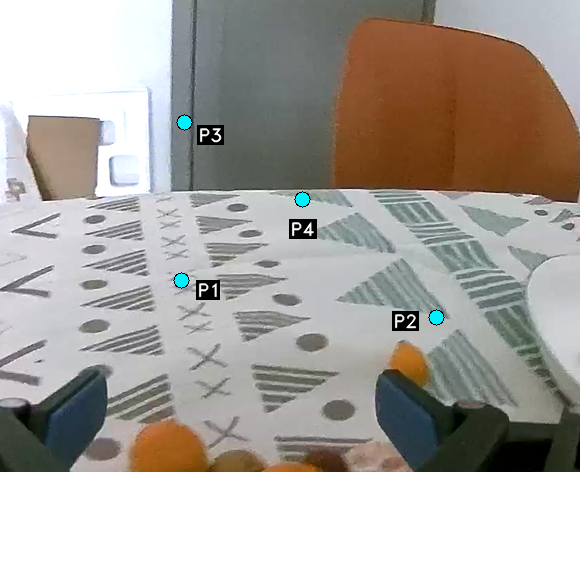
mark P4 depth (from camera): 48 cm
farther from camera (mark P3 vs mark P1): Mark P3
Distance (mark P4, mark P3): 124 cm
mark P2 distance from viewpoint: 34 cm
